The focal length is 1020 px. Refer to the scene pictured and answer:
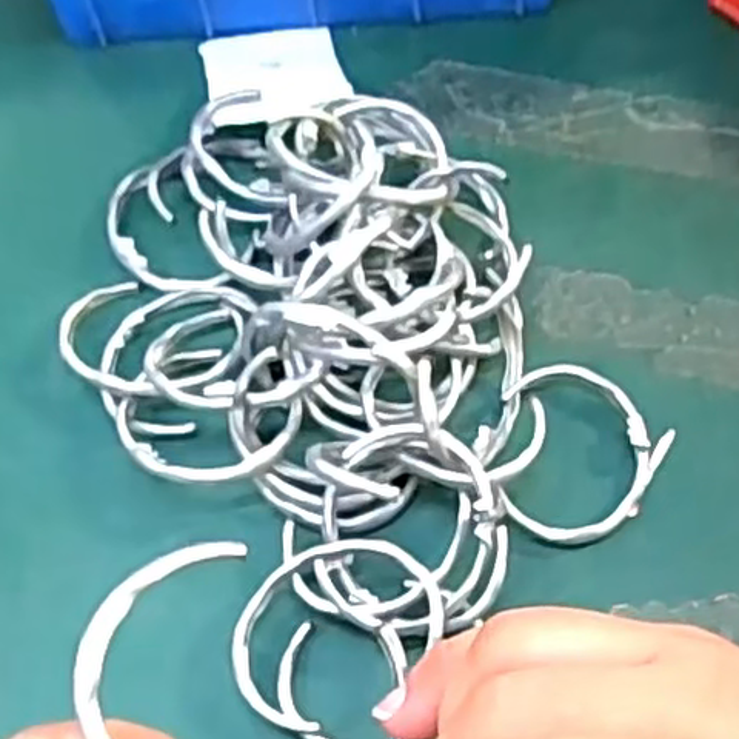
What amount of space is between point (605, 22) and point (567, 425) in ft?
0.72

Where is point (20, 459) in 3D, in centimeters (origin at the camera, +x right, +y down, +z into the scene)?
(-12.4, 3.4, 38.3)

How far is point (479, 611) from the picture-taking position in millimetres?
323

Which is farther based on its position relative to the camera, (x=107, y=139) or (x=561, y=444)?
(x=107, y=139)

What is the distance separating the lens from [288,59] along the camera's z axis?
18.72 inches

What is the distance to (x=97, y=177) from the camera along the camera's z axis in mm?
449

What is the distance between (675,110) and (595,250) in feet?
0.28

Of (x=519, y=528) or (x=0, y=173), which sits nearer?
(x=519, y=528)

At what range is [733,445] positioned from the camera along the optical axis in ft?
1.18

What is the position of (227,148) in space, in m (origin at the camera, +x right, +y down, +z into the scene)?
(-0.056, -0.089, 0.443)

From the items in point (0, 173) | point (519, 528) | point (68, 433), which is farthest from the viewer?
point (0, 173)

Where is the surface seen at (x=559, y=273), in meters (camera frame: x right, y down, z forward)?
(0.077, -0.037, 0.406)

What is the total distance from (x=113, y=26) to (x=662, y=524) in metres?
0.33

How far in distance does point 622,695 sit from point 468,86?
1.150 ft

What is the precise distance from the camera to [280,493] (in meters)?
0.35

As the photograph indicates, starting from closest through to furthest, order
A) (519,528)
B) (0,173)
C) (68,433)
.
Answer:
(519,528), (68,433), (0,173)

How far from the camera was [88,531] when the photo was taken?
36.2 cm

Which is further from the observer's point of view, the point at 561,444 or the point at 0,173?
the point at 0,173

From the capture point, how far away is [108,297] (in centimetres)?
41.0

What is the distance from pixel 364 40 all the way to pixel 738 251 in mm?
197

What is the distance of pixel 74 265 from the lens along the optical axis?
1.398ft

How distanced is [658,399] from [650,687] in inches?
8.64

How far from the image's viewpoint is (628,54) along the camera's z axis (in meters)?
0.47
